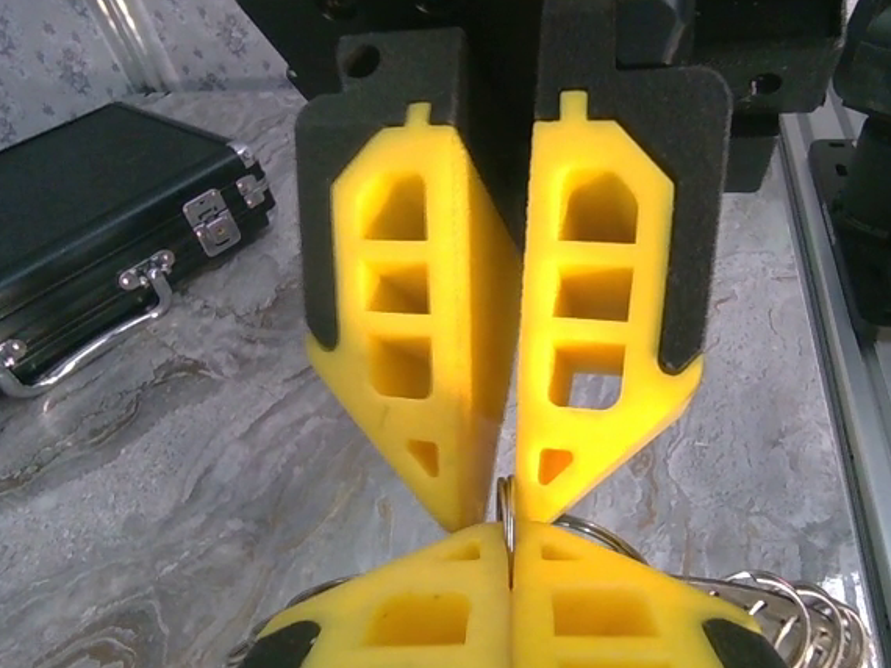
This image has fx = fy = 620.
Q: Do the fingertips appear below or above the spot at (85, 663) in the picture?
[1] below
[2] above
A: [2] above
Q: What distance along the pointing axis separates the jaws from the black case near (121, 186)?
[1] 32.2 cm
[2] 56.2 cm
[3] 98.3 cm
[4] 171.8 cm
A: [1] 32.2 cm
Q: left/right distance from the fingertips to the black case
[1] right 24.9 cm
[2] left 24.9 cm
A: [2] left 24.9 cm
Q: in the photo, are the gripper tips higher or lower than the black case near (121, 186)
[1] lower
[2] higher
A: [1] lower
